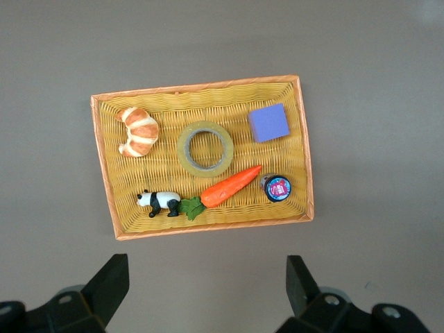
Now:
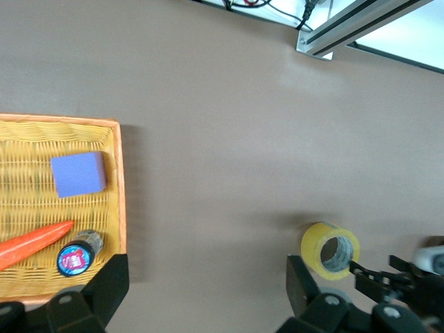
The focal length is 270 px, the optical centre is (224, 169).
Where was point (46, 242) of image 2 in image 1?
[243, 183]
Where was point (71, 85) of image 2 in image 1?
[247, 57]
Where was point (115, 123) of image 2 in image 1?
[296, 76]
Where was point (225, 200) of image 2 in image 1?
[380, 139]
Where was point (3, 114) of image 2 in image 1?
[216, 82]
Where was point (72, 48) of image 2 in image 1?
[244, 28]
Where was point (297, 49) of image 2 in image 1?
out of view
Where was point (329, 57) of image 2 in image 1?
out of view
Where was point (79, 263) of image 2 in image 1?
[283, 191]
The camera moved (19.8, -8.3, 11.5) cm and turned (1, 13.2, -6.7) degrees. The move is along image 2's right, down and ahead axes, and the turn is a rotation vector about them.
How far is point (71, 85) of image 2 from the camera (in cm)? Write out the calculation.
In image 1: (247, 57)
Lens distortion: small
With the camera's turn undone = (247, 57) rotated by (-1, -13.2, 6.7) degrees = (197, 62)
Parallax in x = 197 - 71 = 126 px
Pixels from centre = 197 - 224 = -27 px
Depth = (focal length * move right - pixels from centre * move ahead) / parallax = (270 * 19.8 - (-27) * 11.5) / 126 = (5346 - (-310.5)) / 126 = 5656.5 / 126 = 44.9 cm
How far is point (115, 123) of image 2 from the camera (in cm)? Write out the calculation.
In image 1: (296, 76)
Lens distortion: small
With the camera's turn undone = (296, 76) rotated by (-1, -13.2, 6.7) degrees = (242, 90)
Parallax in x = 242 - 115 = 127 px
Pixels from centre = 242 - 224 = 18 px
Depth = (focal length * move right - pixels from centre * move ahead) / parallax = (270 * 19.8 - 18 * 11.5) / 127 = (5346 - 207) / 127 = 5139 / 127 = 40.5 cm
